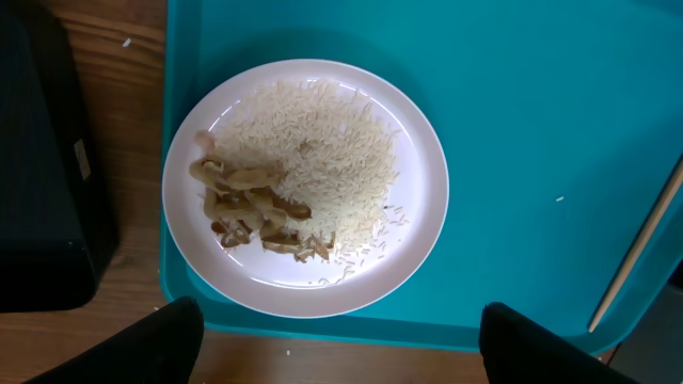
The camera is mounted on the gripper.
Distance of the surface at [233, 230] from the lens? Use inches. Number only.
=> 9.2
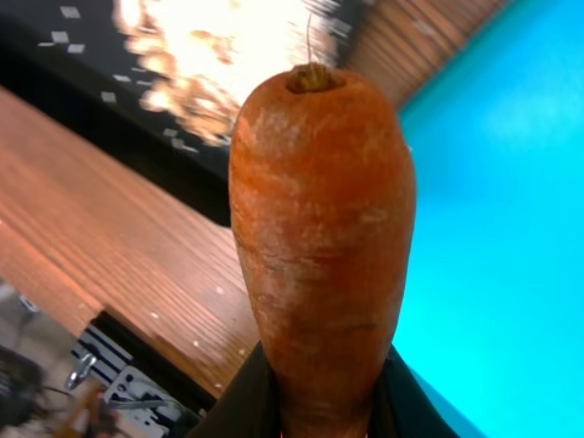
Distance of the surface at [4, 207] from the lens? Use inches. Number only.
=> 14.7
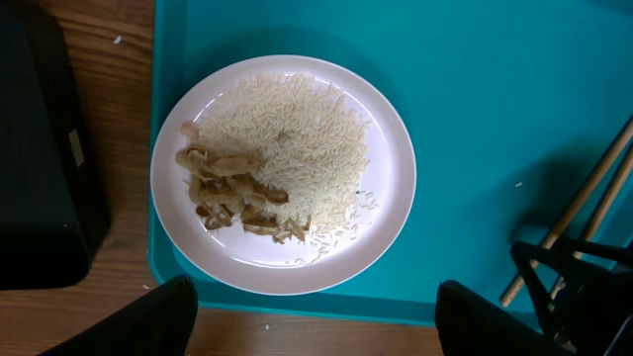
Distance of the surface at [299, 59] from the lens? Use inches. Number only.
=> 7.9
